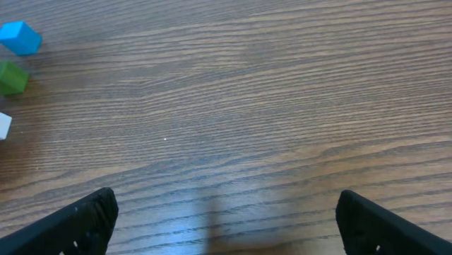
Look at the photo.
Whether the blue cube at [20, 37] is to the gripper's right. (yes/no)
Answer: No
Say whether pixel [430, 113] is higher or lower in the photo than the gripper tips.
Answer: Pixel [430, 113] is higher in the photo.
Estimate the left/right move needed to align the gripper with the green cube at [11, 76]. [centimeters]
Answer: Roughly 23.7 centimeters to the left.
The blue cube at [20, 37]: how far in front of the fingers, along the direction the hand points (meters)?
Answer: Approx. 0.216 meters.
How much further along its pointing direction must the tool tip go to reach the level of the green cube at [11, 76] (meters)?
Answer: The green cube at [11, 76]: 0.171 meters.
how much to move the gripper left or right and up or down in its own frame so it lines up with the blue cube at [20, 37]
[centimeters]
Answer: Move 24.8 centimeters to the left and 4.0 centimeters up.
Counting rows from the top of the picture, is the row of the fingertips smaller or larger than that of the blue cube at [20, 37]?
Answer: The row number is larger for the fingertips.
